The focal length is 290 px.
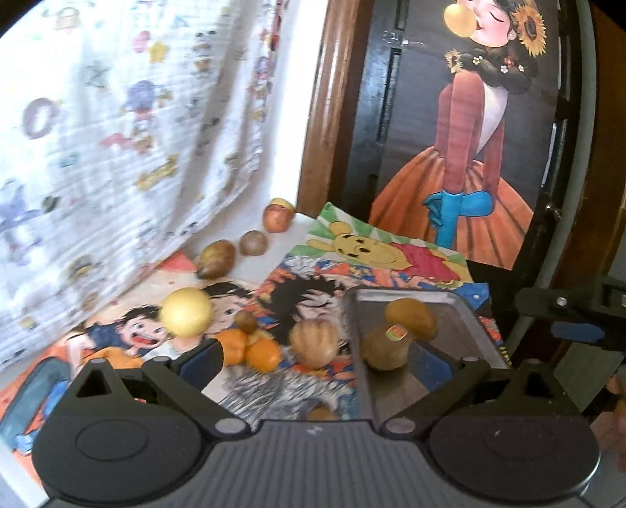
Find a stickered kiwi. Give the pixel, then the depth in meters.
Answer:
(384, 347), 0.282 meters

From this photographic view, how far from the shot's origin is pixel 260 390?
0.250 m

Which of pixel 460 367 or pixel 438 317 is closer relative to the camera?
pixel 460 367

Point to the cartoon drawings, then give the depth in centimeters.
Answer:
[305,273], 47.6 centimeters

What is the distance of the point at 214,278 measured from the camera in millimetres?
410

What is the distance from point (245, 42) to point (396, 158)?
0.582 meters

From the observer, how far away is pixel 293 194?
701mm

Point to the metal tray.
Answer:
[462,308]

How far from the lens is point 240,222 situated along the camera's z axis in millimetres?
589

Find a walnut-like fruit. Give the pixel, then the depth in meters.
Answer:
(313,342), 0.273 meters

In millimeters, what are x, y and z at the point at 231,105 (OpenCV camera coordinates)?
(-134, -266, 398)

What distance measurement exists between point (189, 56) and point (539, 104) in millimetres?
1036

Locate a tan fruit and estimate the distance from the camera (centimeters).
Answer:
[410,316], 32.8 centimeters

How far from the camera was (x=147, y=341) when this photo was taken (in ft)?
0.900

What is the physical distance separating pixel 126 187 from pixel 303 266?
315mm

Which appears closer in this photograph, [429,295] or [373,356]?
[373,356]

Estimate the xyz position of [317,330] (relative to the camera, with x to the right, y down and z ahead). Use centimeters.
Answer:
(0.2, 5.8, 27.9)

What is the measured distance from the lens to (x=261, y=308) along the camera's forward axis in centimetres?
36.8

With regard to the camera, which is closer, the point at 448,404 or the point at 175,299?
the point at 448,404

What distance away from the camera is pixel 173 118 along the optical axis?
0.277 metres

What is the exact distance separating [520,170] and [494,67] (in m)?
0.363

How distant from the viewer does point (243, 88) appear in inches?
15.72

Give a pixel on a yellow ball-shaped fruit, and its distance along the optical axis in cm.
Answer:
(187, 316), 27.7 cm
